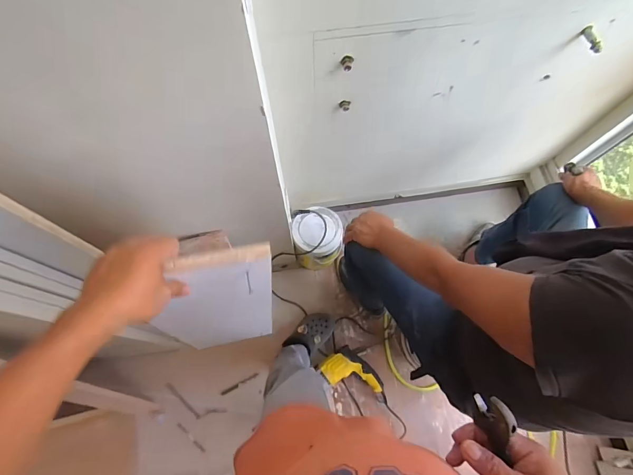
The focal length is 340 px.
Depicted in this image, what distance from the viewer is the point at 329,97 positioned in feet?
2.62

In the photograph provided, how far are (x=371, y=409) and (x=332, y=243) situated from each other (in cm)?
58.4

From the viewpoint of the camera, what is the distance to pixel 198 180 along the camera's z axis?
3.597 ft

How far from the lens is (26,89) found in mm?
692

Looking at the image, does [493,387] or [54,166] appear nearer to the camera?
[493,387]

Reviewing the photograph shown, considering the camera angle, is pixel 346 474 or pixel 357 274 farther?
pixel 357 274

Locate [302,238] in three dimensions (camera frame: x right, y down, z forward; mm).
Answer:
(-47, 3, 1155)

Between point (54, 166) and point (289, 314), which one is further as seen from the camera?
point (289, 314)

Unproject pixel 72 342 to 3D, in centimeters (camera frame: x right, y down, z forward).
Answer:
(-21.4, 9.2, 30.2)

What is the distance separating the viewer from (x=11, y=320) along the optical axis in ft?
2.14

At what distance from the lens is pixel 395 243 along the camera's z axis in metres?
0.74

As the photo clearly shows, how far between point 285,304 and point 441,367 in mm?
621

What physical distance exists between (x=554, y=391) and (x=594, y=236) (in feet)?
1.21

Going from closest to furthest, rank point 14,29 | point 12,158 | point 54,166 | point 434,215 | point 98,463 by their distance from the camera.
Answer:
point 14,29
point 12,158
point 54,166
point 98,463
point 434,215

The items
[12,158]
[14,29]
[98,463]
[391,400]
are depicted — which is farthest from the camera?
[391,400]

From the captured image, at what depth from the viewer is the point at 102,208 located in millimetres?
934

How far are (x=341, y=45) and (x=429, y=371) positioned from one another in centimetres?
74.2

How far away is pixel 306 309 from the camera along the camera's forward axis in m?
1.27

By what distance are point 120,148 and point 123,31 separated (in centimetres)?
27.1

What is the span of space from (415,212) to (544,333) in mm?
1043

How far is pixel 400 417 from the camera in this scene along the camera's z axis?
46.70 inches

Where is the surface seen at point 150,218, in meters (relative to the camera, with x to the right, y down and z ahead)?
(-0.503, -0.058, 1.045)

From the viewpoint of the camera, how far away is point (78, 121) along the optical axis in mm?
795
